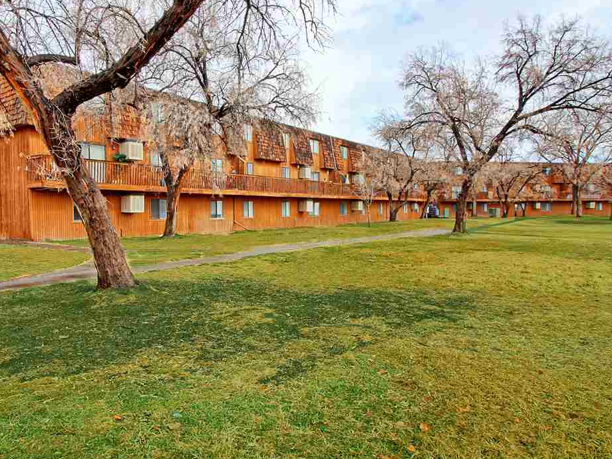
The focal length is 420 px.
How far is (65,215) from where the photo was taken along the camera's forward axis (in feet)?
68.8

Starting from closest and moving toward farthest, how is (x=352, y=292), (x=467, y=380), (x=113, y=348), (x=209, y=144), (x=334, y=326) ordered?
(x=467, y=380)
(x=113, y=348)
(x=334, y=326)
(x=352, y=292)
(x=209, y=144)

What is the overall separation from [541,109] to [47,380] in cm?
2346

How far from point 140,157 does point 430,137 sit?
1601cm

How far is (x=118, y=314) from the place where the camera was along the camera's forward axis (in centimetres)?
633

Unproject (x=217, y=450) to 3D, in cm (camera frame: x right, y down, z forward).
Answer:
(-59, 148, 279)

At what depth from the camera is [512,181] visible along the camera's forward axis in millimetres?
60627

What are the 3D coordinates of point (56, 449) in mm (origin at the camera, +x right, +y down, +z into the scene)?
(-1688, 1484, 2753)

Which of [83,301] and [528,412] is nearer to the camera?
[528,412]

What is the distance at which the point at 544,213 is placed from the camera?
77.8 meters

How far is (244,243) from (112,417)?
15547 mm

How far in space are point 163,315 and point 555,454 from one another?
520cm

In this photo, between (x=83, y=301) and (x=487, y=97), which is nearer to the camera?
(x=83, y=301)

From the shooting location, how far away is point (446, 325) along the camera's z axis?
238 inches

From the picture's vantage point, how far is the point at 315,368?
14.1 feet

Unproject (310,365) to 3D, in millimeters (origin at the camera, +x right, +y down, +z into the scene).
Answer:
(44, 1413, 4363)

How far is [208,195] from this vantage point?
28.1m

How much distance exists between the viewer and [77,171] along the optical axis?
725 cm

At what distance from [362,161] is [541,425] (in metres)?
44.4

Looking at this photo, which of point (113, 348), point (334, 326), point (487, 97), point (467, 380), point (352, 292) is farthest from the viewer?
point (487, 97)

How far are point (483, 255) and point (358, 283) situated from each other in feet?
24.3

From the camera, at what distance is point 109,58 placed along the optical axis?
8.24m

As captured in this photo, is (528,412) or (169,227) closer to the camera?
(528,412)
